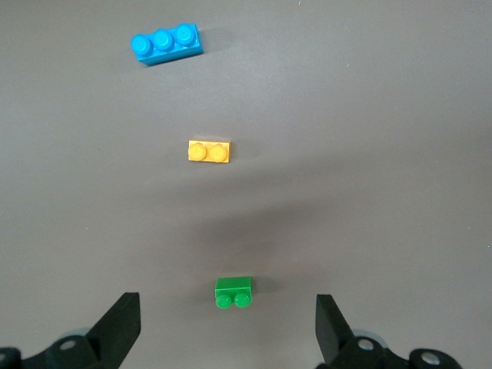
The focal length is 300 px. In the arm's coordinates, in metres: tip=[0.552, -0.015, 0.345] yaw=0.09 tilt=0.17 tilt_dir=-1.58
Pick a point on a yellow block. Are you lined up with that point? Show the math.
Yellow block: at (214, 151)
Spot straight below the gripper: (245, 171)
Offset right in the image ~ -0.047 m
Offset up in the image ~ 0.039 m
Image right, in the arm's axes = (cos(yaw), sin(yaw)) = (cos(0.09), sin(0.09)) = (0.996, 0.090)
Image up, in the arm's axes = (-sin(yaw), cos(yaw)) = (-0.090, 0.996)
Move = offset right * image right + offset up * image up = -0.047 * (0.996, 0.090) + 0.039 * (-0.090, 0.996) = (-0.050, 0.035) m
New position = tip + move = (0.552, -0.015) + (-0.050, 0.035) = (0.502, 0.020) m
Distance to move = sqrt((-0.050)**2 + 0.035**2) = 0.061 m
Lined up (within 0.02 m)? 0.061 >= 0.02, so no
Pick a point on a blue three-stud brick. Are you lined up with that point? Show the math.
Blue three-stud brick: at (164, 45)
Spot straight below the gripper: (245, 171)
Offset right in the image ~ -0.106 m
Offset up in the image ~ 0.190 m
Image right, in the arm's axes = (cos(yaw), sin(yaw)) = (cos(0.09), sin(0.09)) = (0.996, 0.090)
Image up, in the arm's axes = (-sin(yaw), cos(yaw)) = (-0.090, 0.996)
Move = offset right * image right + offset up * image up = -0.106 * (0.996, 0.090) + 0.190 * (-0.090, 0.996) = (-0.123, 0.180) m
New position = tip + move = (0.552, -0.015) + (-0.123, 0.180) = (0.429, 0.165) m
Distance to move = sqrt((-0.123)**2 + 0.180**2) = 0.218 m
Lined up (within 0.02 m)? 0.218 >= 0.02, so no
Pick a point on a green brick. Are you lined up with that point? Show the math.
Green brick: at (231, 290)
Spot straight below the gripper: (245, 171)
Offset right in the image ~ -0.028 m
Offset up in the image ~ -0.201 m
Image right, in the arm's axes = (cos(yaw), sin(yaw)) = (cos(0.09), sin(0.09)) = (0.996, 0.090)
Image up, in the arm's axes = (-sin(yaw), cos(yaw)) = (-0.090, 0.996)
Move = offset right * image right + offset up * image up = -0.028 * (0.996, 0.090) + (-0.201) * (-0.090, 0.996) = (-0.010, -0.203) m
New position = tip + move = (0.552, -0.015) + (-0.010, -0.203) = (0.542, -0.218) m
Distance to move = sqrt((-0.010)**2 + (-0.203)**2) = 0.203 m
Lined up (within 0.02 m)? 0.203 >= 0.02, so no
